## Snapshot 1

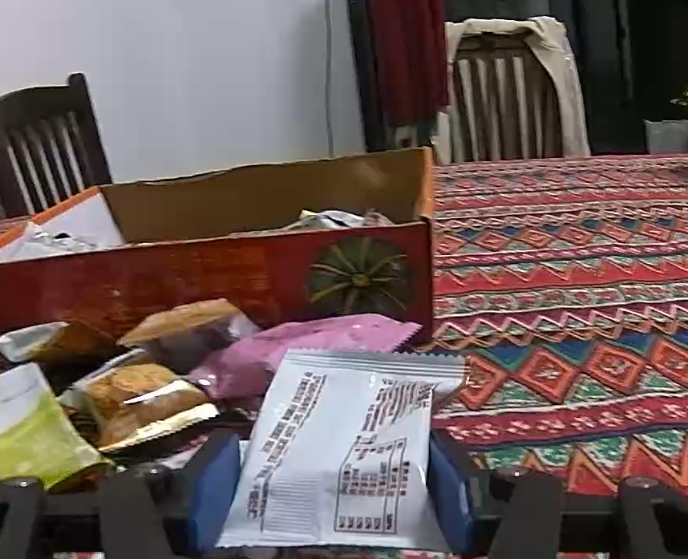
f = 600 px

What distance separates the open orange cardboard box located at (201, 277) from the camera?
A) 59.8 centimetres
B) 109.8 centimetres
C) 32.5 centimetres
C) 32.5 centimetres

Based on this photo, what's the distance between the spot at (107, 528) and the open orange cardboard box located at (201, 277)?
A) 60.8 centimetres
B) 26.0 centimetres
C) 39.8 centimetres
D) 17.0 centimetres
B) 26.0 centimetres

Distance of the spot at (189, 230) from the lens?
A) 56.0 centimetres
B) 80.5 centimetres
A) 56.0 centimetres

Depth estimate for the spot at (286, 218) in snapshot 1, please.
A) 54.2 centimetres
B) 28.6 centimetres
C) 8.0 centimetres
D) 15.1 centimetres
A) 54.2 centimetres

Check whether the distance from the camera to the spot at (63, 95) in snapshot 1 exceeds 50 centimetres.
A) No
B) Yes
B) Yes

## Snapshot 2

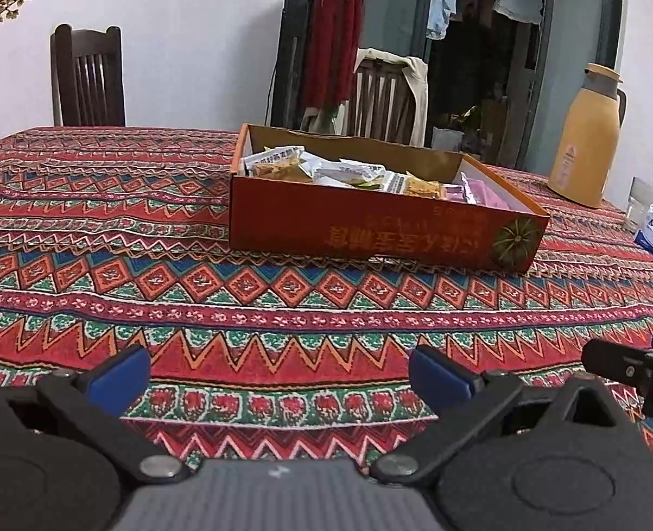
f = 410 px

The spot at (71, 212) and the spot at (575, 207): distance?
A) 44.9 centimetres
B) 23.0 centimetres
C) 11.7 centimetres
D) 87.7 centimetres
D) 87.7 centimetres

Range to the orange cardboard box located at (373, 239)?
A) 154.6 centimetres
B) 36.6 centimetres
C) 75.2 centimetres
B) 36.6 centimetres

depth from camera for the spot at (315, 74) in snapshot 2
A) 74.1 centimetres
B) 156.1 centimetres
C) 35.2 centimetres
B) 156.1 centimetres

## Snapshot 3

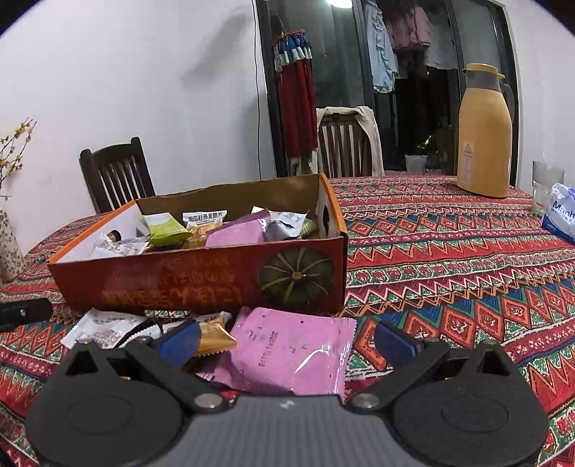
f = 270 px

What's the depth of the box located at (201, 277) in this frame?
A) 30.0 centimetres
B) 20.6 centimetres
B) 20.6 centimetres

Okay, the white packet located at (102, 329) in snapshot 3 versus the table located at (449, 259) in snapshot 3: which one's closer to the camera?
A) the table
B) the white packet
B) the white packet

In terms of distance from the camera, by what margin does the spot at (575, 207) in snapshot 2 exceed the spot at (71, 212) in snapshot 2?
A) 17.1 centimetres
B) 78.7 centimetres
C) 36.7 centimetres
C) 36.7 centimetres

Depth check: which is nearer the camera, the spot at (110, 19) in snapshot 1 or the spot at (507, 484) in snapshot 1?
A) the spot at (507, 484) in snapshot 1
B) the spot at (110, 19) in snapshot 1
A) the spot at (507, 484) in snapshot 1

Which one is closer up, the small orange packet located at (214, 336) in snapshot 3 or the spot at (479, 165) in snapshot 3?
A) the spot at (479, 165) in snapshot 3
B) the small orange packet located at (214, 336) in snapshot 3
B) the small orange packet located at (214, 336) in snapshot 3

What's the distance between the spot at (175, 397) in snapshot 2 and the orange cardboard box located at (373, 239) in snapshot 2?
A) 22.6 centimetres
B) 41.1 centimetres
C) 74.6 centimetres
A) 22.6 centimetres

